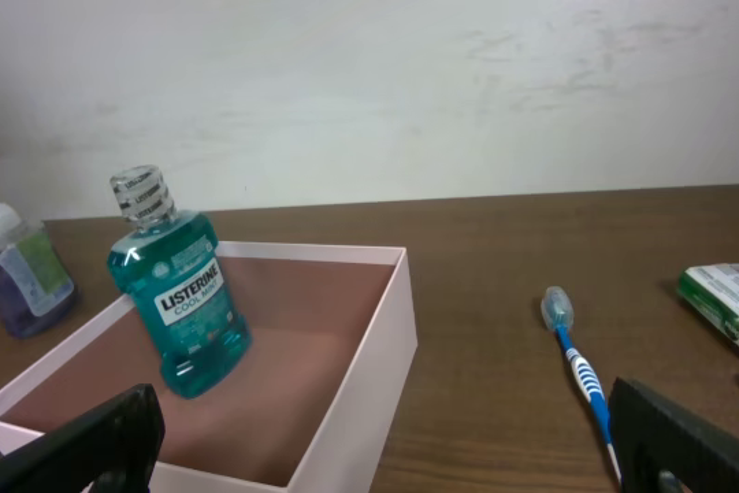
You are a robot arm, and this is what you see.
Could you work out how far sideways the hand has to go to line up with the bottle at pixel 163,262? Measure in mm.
143 millimeters to the left

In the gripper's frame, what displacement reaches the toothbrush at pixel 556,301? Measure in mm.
146 millimeters to the right, 119 millimeters down and 236 millimeters forward

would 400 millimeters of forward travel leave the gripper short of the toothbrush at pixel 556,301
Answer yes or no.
no

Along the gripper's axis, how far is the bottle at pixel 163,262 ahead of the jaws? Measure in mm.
~193 millimeters

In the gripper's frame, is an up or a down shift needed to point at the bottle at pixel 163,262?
down

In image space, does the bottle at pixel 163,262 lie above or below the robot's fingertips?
above

